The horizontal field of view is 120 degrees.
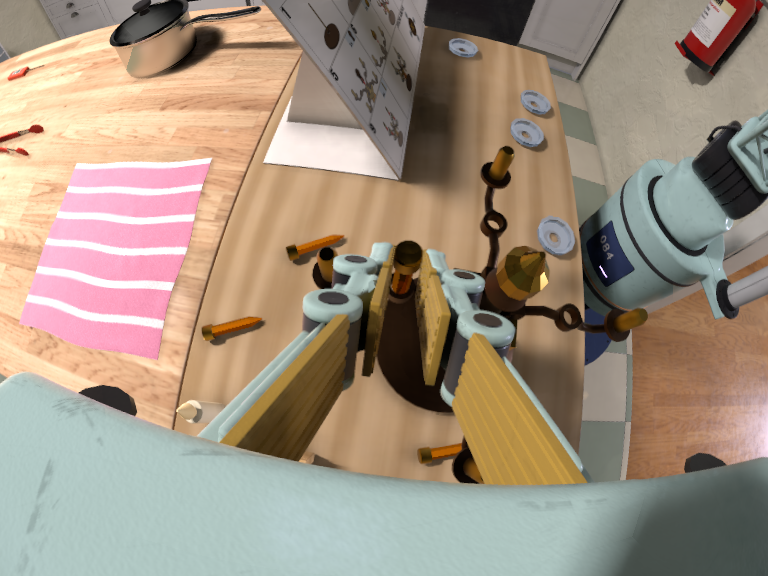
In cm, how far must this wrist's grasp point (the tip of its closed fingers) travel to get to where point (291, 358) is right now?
11.7

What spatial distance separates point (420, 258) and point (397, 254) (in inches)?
0.53

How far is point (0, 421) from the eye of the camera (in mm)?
22

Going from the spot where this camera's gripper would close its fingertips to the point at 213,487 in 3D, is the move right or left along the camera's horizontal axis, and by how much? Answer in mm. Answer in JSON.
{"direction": "left", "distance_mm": 26}

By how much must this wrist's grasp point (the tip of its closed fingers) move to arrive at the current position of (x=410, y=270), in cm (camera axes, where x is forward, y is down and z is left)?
(1.4, -0.9, -0.4)

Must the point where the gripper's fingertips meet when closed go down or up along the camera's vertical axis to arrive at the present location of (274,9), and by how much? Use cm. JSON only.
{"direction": "up", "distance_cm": 24.4}

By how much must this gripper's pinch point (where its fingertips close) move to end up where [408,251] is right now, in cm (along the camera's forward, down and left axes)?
(1.2, -2.0, -0.3)

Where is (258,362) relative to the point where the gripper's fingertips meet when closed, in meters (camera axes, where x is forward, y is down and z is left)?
(0.188, 0.085, 0.152)

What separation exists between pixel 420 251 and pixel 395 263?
1.6 centimetres

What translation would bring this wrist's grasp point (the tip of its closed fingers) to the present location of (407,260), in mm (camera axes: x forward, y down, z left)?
(10, -14, -2)

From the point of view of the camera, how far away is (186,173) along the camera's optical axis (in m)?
0.48

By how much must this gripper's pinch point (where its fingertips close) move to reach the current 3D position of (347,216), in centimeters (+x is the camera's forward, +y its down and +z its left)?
(25.5, -8.8, 5.8)

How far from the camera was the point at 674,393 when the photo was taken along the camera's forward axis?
132.7cm

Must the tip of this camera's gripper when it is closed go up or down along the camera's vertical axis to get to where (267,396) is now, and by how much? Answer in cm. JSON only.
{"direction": "down", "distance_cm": 2.5}

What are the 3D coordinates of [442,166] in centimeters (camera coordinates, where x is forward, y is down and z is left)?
(49.2, -17.0, -8.2)

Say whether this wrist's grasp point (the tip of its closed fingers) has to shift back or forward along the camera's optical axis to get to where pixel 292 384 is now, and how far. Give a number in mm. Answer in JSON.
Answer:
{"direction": "back", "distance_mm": 118}

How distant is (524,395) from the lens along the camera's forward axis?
0.283 feet

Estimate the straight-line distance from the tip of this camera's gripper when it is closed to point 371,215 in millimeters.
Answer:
275

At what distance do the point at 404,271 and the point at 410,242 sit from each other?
17 millimetres

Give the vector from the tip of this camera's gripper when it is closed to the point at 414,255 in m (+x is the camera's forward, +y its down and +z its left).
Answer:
(0.012, -0.017, -0.006)
